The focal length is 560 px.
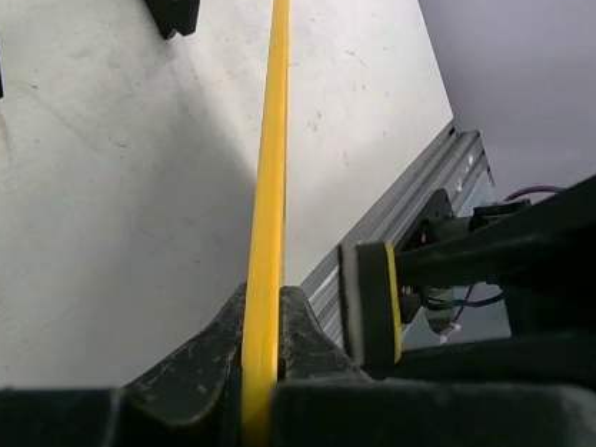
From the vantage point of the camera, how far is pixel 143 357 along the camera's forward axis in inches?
12.45

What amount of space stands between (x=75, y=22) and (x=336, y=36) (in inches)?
11.73

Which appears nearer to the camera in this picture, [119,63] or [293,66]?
[119,63]

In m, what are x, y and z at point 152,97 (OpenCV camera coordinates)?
(-0.091, -0.078, 0.351)

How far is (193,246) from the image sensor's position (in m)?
0.360

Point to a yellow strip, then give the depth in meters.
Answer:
(270,143), 0.139 meters

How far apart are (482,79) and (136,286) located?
641 millimetres

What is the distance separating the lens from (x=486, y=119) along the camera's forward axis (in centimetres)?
82.1

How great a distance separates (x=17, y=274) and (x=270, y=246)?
7.86 inches

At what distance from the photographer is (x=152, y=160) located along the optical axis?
13.52 inches

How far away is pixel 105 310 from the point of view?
302mm

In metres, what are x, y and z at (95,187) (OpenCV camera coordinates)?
(-0.112, -0.020, 0.308)

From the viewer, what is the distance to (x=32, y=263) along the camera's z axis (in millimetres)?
272

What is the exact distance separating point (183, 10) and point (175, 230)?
0.138 metres

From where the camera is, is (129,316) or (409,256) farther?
(129,316)

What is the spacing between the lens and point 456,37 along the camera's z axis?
78.6 cm

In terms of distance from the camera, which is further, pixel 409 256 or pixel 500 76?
pixel 500 76

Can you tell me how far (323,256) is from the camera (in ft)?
1.572
